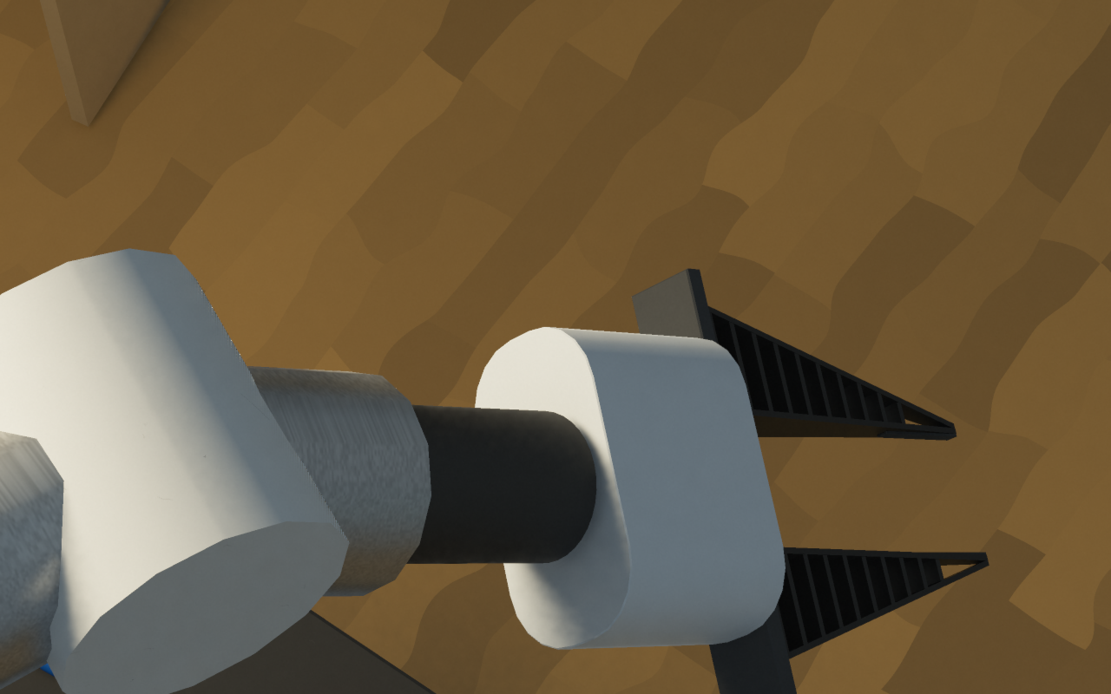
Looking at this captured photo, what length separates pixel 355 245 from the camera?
2179mm

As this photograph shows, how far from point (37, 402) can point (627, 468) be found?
0.585 feet

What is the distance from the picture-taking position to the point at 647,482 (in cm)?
80.1

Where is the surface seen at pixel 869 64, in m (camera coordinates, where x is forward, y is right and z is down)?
(2.249, 0.234, -0.211)

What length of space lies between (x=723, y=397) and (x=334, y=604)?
4.088 feet

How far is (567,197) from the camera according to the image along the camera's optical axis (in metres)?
2.197

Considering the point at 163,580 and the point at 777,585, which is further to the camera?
the point at 777,585

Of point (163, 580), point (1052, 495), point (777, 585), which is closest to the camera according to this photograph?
point (163, 580)

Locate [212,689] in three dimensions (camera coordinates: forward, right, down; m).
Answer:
(1.263, -0.144, 0.144)

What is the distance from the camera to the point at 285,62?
7.374ft

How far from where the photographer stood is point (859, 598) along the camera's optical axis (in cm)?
88.0

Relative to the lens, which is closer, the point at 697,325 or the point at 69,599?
the point at 69,599

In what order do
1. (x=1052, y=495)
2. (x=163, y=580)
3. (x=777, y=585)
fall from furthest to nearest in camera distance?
(x=1052, y=495) > (x=777, y=585) > (x=163, y=580)

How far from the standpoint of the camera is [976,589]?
2062 mm

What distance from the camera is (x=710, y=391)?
0.832 metres

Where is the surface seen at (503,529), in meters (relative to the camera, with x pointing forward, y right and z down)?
(0.774, -0.013, 0.047)

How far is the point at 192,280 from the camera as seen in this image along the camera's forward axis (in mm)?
724

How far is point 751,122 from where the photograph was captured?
2.226m

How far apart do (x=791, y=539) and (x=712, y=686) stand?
0.122 m

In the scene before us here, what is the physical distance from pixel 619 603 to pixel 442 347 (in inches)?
53.45

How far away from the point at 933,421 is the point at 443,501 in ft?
0.760

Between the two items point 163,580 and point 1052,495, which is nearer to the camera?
point 163,580

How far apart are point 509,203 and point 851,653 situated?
42.0 centimetres
